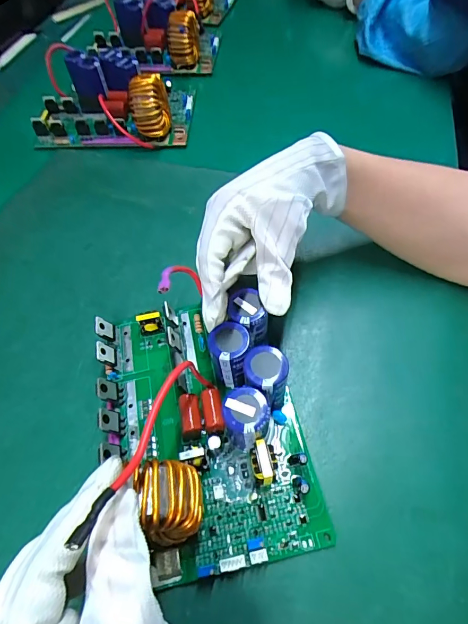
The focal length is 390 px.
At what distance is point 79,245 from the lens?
15.69 inches

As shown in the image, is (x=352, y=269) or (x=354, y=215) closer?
(x=354, y=215)

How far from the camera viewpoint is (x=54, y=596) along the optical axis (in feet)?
0.509

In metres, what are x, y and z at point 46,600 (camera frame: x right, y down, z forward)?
(-0.074, 0.114, 0.153)

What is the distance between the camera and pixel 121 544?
6.98 inches

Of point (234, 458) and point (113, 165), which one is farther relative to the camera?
point (113, 165)

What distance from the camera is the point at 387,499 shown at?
0.253 m

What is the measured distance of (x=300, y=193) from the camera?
273mm

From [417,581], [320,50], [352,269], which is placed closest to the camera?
[417,581]

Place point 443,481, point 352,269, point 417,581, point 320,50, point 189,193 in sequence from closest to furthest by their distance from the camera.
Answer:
1. point 417,581
2. point 443,481
3. point 352,269
4. point 189,193
5. point 320,50

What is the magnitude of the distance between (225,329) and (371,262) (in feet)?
0.578

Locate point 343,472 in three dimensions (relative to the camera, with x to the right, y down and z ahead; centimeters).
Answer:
(7.6, 11.1, 26.7)

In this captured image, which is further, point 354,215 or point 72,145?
point 72,145

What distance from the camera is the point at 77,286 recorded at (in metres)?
0.369

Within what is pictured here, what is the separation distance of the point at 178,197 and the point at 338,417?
28.9 centimetres

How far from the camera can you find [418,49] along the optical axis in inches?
20.11

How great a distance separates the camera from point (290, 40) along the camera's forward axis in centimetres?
68.6

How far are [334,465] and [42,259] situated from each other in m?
0.328

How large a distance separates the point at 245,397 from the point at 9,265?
11.44 inches

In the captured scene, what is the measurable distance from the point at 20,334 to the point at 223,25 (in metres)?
0.632

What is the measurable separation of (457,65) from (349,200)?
1.214 ft

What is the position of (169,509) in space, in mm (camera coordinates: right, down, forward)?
(-35, 107, 209)

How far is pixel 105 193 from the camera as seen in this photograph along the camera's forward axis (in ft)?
1.433
